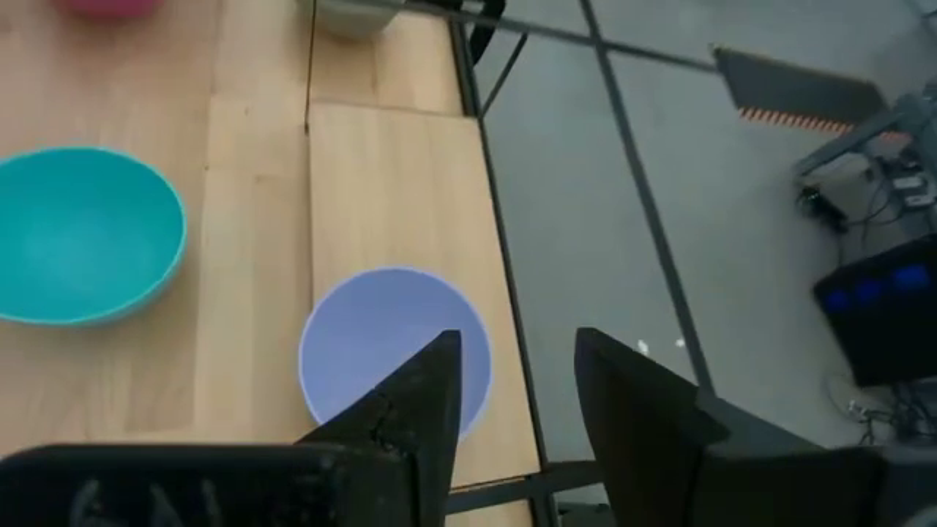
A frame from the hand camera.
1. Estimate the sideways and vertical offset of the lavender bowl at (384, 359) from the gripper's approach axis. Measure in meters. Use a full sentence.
The in-plane displacement from the gripper axis to the lavender bowl at (384, 359) amounts to 0.087 meters to the left and 0.167 meters down.
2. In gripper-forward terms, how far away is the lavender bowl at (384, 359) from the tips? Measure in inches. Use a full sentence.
The along-axis distance from the fingertips to the lavender bowl at (384, 359) works out to 10.6 inches.
